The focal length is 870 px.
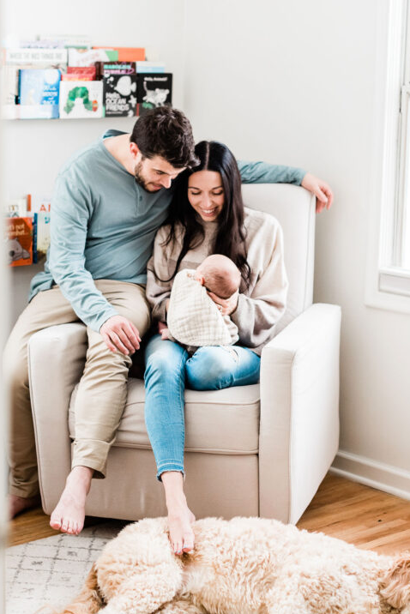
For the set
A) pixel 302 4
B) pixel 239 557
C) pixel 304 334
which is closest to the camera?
pixel 239 557

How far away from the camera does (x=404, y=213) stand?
278cm

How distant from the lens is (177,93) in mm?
3328

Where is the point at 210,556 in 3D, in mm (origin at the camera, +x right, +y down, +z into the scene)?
(13, 587, 2068)

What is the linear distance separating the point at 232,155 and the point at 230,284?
44 centimetres

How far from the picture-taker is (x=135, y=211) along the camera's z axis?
8.58ft

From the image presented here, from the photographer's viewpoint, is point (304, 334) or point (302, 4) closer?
point (304, 334)

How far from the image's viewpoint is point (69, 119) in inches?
119

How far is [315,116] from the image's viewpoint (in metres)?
2.90

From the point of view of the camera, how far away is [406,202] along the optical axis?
2777 millimetres

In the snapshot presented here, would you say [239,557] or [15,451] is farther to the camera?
[15,451]

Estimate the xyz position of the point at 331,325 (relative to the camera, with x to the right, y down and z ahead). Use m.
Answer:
(0.38, 0.06, 2.65)

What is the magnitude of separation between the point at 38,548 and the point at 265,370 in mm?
785

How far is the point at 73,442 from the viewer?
242cm

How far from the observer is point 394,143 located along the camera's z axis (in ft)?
8.98

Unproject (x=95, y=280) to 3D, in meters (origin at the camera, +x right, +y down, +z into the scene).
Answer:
(-0.33, -0.08, 2.63)

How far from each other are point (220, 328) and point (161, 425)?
0.32m

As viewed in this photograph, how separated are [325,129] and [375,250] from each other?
441 millimetres

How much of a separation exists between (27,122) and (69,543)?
4.54 feet

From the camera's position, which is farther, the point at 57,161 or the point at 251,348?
the point at 57,161

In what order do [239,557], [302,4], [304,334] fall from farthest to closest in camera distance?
[302,4]
[304,334]
[239,557]

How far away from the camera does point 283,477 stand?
232 centimetres

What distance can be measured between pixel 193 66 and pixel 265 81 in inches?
14.7
